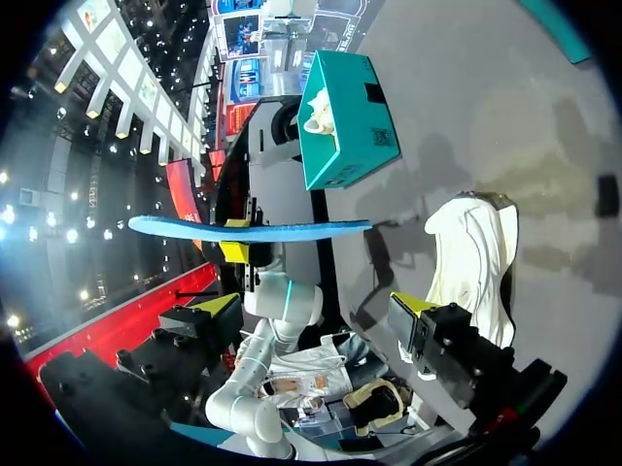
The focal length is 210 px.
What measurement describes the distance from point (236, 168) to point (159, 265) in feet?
14.91

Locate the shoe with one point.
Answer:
(471, 256)

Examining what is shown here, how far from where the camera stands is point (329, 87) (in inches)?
14.34

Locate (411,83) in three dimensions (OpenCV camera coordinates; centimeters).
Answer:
(18.5, -27.1, 29.7)

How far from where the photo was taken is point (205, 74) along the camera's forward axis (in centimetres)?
520.8

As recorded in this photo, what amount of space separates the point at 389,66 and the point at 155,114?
22.751ft

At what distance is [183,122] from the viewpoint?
17.363 ft

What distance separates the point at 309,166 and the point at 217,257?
0.52 m

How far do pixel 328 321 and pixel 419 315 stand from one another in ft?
9.01

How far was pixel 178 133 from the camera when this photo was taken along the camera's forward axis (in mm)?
5257

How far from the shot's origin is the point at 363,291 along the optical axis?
69.3 centimetres

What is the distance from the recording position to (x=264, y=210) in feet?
8.46

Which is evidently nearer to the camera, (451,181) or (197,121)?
(451,181)

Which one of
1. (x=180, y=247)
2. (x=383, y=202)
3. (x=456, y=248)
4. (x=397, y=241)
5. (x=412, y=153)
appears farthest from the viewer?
(x=180, y=247)

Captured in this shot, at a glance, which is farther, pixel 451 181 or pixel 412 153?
pixel 412 153

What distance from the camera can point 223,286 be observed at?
2528 mm

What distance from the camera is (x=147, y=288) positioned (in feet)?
13.11

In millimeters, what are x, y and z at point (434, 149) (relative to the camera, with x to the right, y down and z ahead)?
(206, -129, 295)
